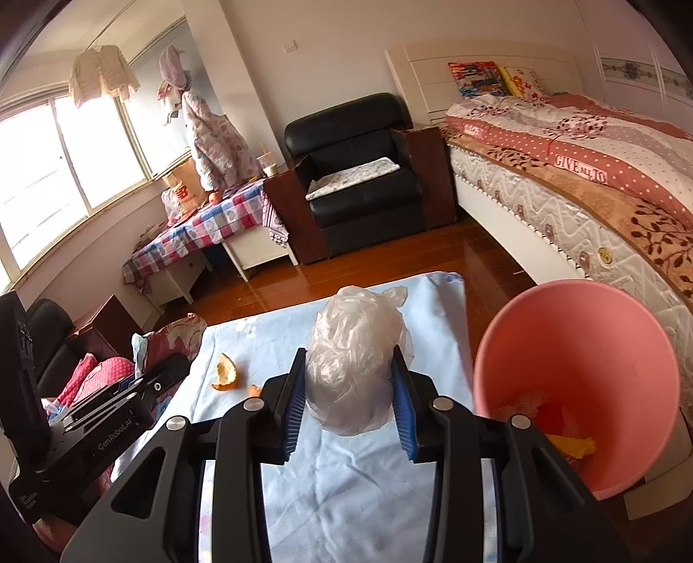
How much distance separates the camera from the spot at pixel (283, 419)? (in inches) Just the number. 2.9
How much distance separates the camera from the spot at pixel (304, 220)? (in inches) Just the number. 52.7
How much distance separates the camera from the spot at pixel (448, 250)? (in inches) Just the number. 48.2
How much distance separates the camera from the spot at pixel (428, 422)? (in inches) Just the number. 2.8
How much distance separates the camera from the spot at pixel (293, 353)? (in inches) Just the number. 13.1
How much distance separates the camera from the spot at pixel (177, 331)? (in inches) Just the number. 6.5
